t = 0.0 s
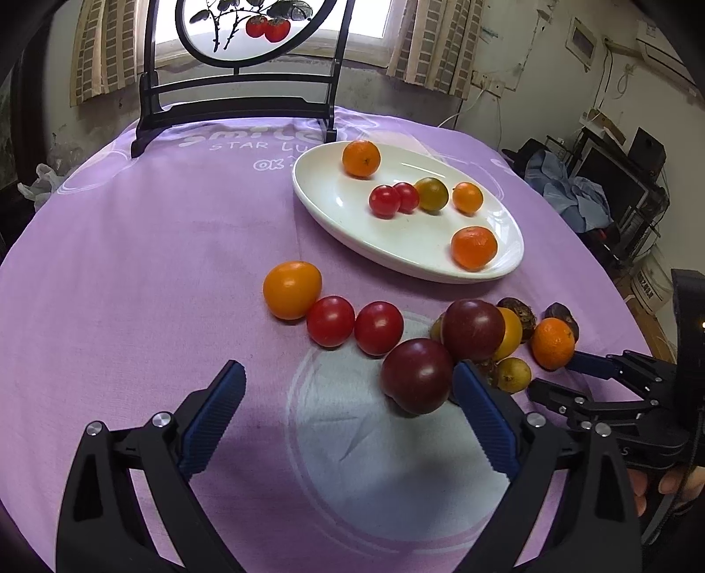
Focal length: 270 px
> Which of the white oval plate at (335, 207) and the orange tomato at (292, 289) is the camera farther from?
The white oval plate
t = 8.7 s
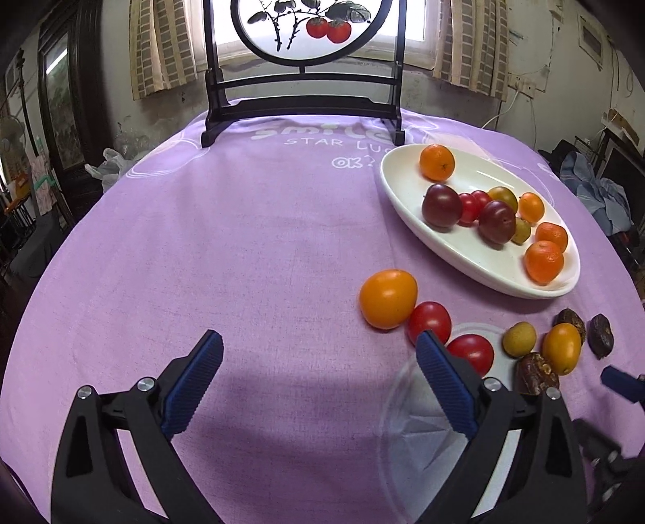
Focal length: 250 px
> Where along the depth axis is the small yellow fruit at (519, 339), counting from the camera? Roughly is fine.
Roughly 0.12 metres
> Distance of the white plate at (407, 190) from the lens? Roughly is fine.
Roughly 0.25 metres
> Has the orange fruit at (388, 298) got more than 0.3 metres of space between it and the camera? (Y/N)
N
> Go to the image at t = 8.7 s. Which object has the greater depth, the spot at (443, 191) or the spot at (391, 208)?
The spot at (391, 208)
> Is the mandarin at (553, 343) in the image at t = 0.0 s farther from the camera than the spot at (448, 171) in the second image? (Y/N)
N
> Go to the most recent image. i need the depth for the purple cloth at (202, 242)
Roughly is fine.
Roughly 0.20 metres
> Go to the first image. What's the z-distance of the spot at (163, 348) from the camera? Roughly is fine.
Roughly 0.14 metres
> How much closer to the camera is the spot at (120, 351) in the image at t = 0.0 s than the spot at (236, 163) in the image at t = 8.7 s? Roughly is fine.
0.17 metres
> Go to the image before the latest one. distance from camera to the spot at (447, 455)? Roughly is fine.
Roughly 0.13 metres
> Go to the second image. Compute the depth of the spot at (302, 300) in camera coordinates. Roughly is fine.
Roughly 0.17 metres
